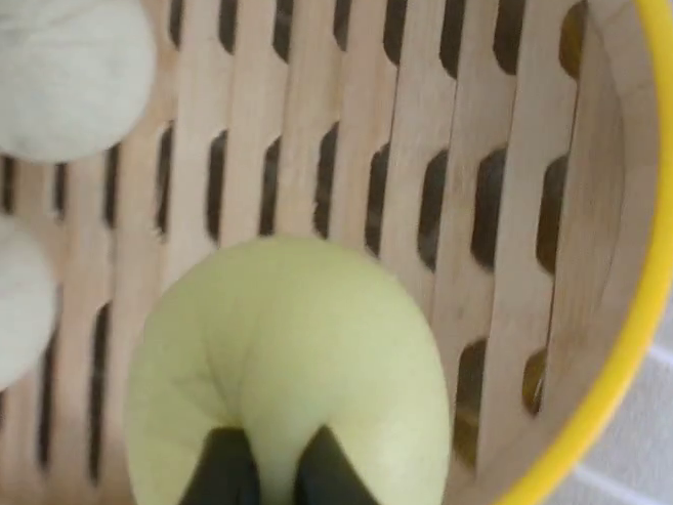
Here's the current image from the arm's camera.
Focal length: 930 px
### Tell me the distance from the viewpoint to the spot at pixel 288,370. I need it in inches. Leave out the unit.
4.4

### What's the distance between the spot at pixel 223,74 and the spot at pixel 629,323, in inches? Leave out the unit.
4.6

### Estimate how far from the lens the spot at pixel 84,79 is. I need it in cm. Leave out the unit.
23.0

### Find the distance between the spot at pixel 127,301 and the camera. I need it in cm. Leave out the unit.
24.5

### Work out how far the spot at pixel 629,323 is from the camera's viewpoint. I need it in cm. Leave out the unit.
22.8

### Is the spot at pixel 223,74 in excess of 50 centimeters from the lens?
no

